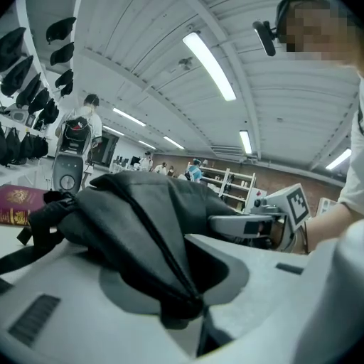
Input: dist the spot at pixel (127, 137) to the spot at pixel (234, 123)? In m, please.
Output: 4.653 metres.
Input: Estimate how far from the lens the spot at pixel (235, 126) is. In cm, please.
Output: 268.5 centimetres.
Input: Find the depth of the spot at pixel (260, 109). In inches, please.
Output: 67.7 inches.
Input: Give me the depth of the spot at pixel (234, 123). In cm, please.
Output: 260.1 centimetres.
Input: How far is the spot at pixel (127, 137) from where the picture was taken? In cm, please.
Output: 467.2 centimetres.
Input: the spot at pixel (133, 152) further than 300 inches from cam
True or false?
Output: False.
